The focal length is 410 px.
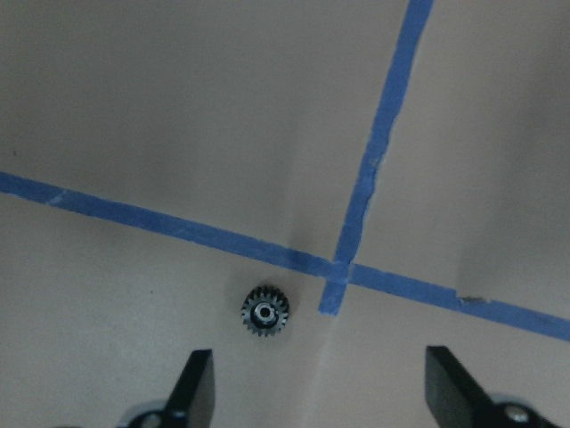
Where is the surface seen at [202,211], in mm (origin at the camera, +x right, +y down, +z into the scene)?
(-40, -1, 194)

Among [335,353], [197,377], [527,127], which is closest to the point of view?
[197,377]

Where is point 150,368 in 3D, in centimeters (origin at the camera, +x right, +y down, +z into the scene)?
(-6.8, 7.8, 20.8)

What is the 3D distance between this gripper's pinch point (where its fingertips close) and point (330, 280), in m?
0.045

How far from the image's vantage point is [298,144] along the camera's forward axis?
18.7cm

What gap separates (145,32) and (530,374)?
0.239 m

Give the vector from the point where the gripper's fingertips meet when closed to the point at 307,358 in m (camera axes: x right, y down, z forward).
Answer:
(-0.002, 0.013, 0.042)

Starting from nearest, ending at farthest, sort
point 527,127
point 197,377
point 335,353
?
1. point 197,377
2. point 527,127
3. point 335,353

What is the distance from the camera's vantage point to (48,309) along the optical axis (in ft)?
0.679

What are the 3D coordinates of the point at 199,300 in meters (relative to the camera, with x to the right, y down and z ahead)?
(-0.043, 0.042, 0.201)

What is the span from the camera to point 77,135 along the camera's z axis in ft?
0.632

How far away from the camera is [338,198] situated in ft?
0.622

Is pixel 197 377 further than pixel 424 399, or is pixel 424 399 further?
pixel 424 399

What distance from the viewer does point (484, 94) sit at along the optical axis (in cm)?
17.9

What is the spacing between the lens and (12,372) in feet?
0.701

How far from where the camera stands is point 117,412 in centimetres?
21.3

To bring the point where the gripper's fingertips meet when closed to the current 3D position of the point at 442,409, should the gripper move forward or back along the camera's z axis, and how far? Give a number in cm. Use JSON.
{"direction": "back", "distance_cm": 2.7}

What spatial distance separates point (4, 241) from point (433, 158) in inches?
8.22

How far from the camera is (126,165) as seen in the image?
19.3cm

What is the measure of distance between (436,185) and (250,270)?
9.4cm

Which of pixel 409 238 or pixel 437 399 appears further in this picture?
pixel 409 238

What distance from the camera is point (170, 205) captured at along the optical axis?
19.5 cm

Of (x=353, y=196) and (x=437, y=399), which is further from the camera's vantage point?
(x=353, y=196)

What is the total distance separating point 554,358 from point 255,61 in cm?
19.6

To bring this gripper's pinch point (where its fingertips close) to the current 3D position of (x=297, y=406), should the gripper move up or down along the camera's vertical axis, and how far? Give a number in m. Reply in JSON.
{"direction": "down", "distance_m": 0.038}

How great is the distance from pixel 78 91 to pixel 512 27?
0.193 metres

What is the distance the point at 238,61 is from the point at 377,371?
0.521 feet
